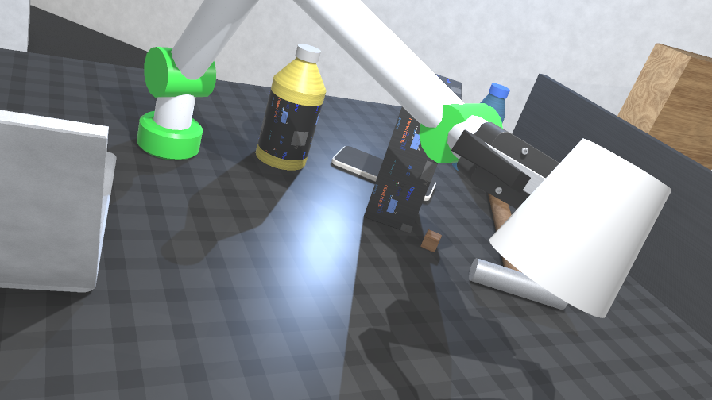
* **lens-to-cup at (583,227) distance:** 13 inches.
* **lens-to-bottle at (292,112) distance:** 29 inches.
* **lens-to-block at (431,240) distance:** 27 inches.
* **lens-to-spot at (268,144) distance:** 30 inches.
* **lens-to-spot at (361,319) distance:** 22 inches.
* **lens-to-spot at (428,117) distance:** 22 inches.
* **range delta the spot at (204,120) minus the spot at (14,232):** 18 inches.
